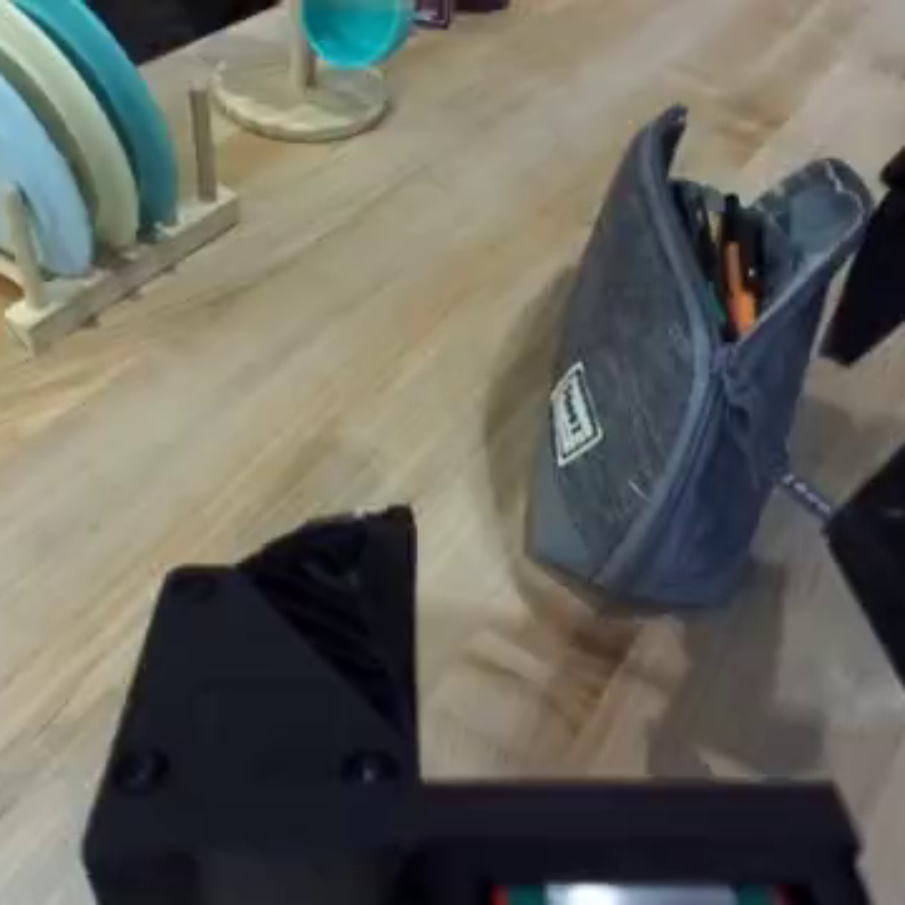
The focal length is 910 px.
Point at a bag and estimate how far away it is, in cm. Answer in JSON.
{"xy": [654, 453], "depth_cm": 29.4}
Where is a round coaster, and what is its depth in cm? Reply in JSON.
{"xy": [297, 111], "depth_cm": 50.8}
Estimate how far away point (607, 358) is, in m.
0.327
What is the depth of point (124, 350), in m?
0.387
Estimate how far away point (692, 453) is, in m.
0.286
